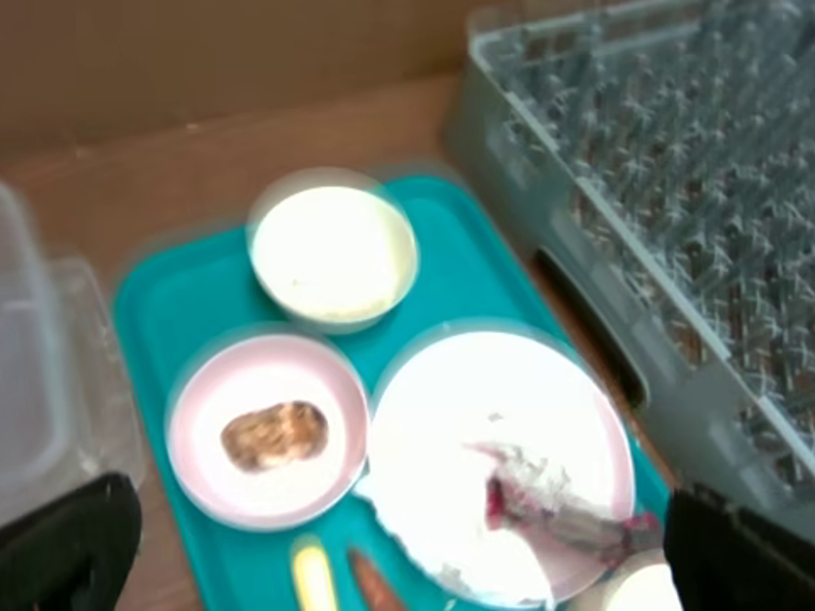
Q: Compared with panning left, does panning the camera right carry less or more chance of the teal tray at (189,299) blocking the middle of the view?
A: less
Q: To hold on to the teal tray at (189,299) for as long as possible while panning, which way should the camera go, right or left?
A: left
